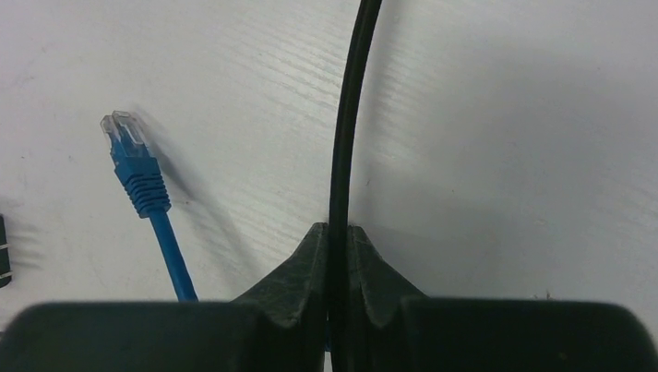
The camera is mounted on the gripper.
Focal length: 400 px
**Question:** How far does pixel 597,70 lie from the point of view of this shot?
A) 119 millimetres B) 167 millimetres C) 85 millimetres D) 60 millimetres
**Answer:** A)

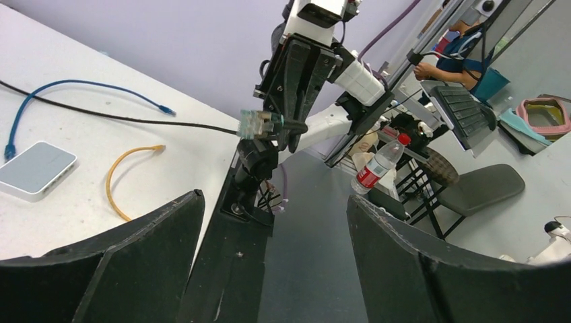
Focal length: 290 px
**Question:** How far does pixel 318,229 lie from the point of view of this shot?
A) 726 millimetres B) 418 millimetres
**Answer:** A)

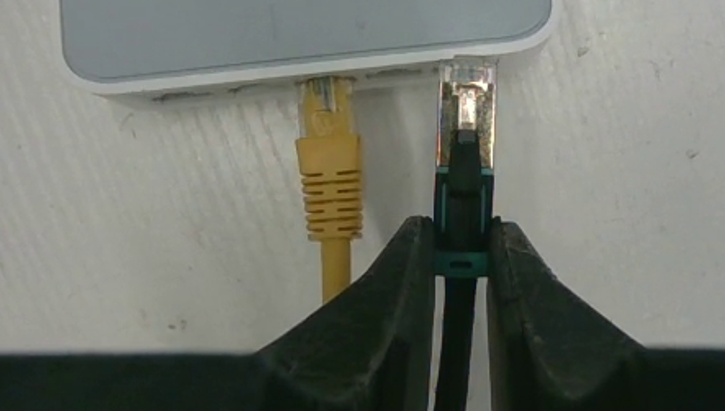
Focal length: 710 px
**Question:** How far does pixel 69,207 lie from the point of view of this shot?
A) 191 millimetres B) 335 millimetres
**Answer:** A)

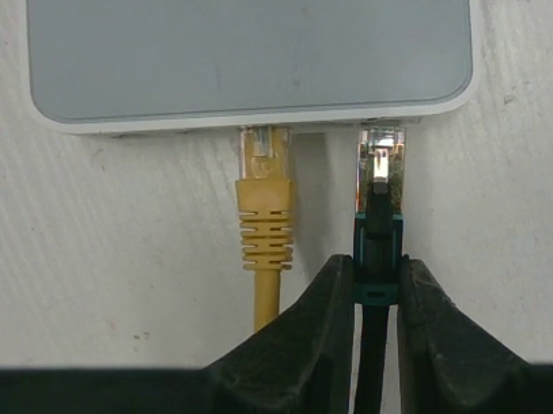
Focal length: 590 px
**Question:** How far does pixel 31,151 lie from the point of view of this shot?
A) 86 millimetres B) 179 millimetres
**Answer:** B)

